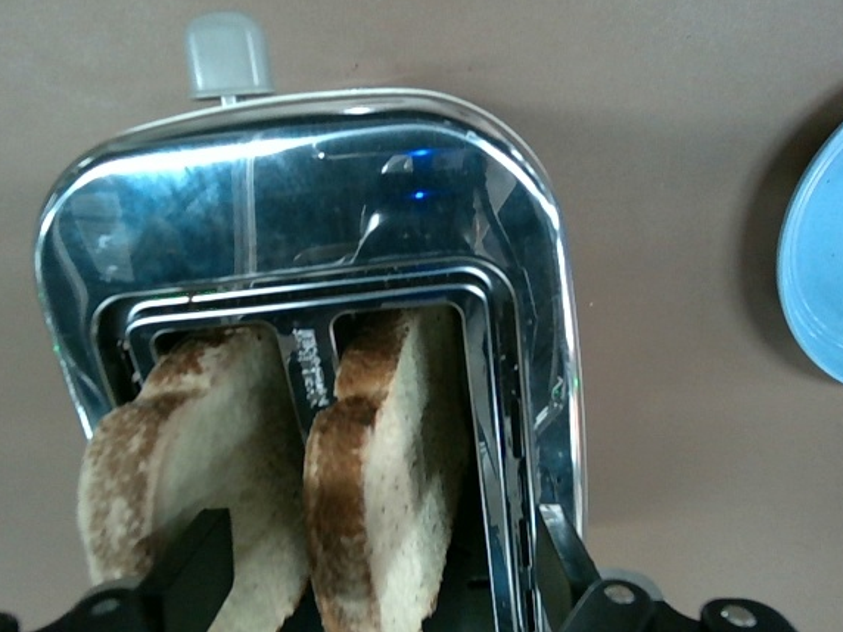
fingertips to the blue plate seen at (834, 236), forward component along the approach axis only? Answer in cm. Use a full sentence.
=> Along the tool axis, the blue plate seen at (834, 236) sits beyond the tool tip by 16.2 cm.
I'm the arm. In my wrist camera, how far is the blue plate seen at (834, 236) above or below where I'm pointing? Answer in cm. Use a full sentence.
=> The up/down move of the end effector in its own frame that lines it up with the blue plate seen at (834, 236) is 8.9 cm up.
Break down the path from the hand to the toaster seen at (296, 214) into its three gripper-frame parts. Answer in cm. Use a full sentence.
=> The displacement from the fingertips to the toaster seen at (296, 214) in the end-effector frame is 2.1 cm to the left, 8.7 cm up and 1.2 cm back.
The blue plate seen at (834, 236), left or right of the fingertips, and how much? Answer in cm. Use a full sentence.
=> The side-to-side move that centers the gripper on the blue plate seen at (834, 236) is 24.2 cm to the right.
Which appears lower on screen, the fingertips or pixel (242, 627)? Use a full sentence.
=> In the frame, pixel (242, 627) appears lower than the fingertips.
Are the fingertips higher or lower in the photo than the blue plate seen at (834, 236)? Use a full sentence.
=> In the photo, the fingertips appear lower than the blue plate seen at (834, 236).
